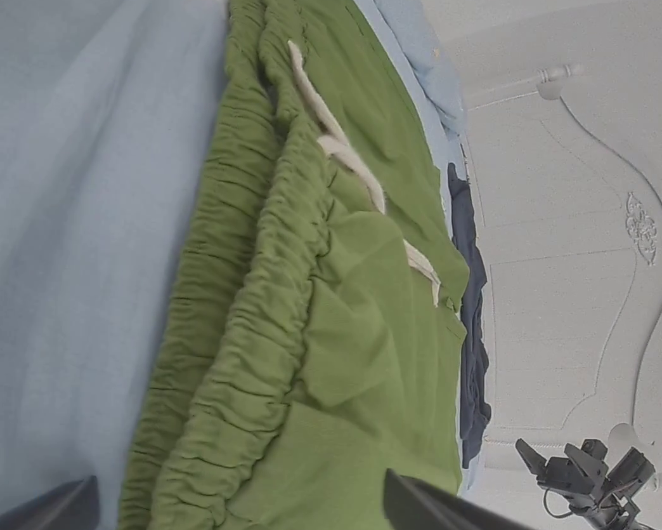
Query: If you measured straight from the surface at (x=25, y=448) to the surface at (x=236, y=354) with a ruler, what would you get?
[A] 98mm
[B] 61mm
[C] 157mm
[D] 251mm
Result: [B] 61mm
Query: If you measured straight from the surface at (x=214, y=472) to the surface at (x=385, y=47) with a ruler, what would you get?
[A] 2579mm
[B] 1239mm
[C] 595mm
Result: [C] 595mm
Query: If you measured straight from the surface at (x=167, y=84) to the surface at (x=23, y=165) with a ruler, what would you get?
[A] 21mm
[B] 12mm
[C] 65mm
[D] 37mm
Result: [C] 65mm
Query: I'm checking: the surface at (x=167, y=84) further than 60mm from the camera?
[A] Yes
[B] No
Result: [A] Yes
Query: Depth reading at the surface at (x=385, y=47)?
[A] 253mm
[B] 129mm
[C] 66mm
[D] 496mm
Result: [D] 496mm
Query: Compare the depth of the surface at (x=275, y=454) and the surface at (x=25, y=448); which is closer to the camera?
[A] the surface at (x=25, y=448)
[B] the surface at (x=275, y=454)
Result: [A] the surface at (x=25, y=448)
